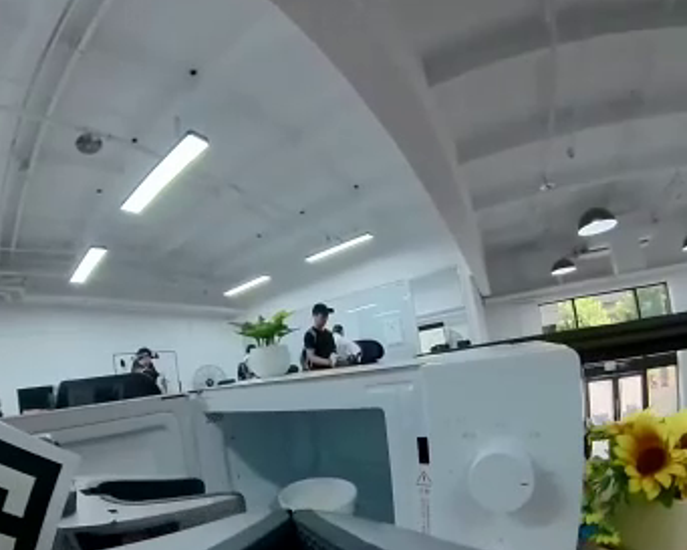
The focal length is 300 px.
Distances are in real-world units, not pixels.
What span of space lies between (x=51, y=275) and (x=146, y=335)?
1.74 m

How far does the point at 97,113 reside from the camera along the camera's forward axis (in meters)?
2.05

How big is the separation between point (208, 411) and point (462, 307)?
16.172ft

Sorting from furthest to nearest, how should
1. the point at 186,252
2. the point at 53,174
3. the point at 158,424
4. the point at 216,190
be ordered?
the point at 186,252
the point at 216,190
the point at 53,174
the point at 158,424

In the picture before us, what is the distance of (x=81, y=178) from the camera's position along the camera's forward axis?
2518 millimetres

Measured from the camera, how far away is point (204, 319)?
16.322 ft

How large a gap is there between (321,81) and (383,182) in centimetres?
174.5

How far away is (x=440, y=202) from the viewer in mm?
2625

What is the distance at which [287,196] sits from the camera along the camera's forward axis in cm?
398.8

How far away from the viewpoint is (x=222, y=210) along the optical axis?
12.662 ft

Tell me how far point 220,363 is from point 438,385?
5340mm

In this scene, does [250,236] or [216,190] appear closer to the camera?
[216,190]

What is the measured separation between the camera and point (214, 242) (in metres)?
4.48

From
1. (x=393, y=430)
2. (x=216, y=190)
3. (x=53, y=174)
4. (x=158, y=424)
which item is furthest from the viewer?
(x=216, y=190)

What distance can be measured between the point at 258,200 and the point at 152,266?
2.24 meters

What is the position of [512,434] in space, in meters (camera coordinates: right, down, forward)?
(0.102, 0.086, 0.152)

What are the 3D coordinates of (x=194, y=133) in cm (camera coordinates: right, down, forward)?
(-98.1, -101.8, 196.1)

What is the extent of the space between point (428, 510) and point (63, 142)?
3.46 meters

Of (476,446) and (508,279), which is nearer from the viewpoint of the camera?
(476,446)

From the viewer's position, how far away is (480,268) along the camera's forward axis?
467.7 cm

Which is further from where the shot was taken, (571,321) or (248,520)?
(571,321)

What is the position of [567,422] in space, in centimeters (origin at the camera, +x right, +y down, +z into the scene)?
(12.7, 7.3, 13.9)

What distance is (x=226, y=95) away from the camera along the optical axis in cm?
246.8
